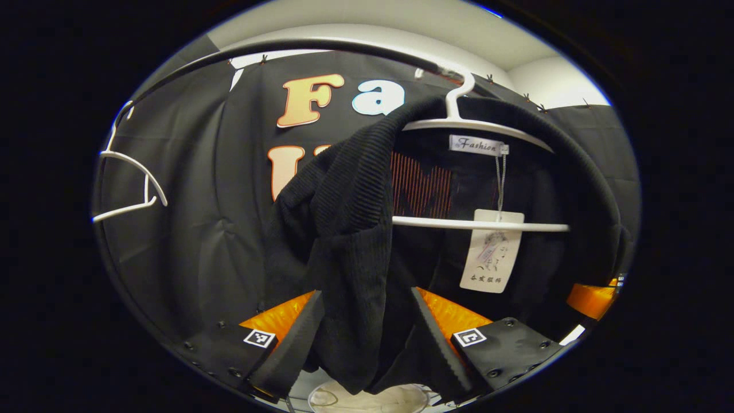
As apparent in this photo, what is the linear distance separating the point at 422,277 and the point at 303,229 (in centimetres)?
13.8

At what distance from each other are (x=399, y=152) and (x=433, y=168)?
0.114 feet

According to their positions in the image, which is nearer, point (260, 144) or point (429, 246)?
point (429, 246)

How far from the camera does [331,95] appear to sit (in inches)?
25.29

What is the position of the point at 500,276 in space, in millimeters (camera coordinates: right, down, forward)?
(130, 74, 133)

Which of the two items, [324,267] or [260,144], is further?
[260,144]

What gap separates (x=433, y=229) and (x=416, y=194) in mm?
41

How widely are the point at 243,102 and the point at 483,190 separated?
1.022 m

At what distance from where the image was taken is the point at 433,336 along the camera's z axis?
0.069 meters

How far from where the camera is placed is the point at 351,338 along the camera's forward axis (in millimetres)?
149

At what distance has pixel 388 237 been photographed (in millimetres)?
146

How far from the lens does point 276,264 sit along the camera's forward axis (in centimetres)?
18.3

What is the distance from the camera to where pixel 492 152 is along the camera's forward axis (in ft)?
0.421

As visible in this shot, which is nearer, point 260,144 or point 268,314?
point 268,314

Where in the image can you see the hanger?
(459, 123)

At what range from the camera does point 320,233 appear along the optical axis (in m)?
0.161

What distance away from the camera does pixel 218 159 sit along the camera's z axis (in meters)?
0.590

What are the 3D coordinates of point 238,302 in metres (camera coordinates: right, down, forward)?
(-0.640, 0.523, 0.630)
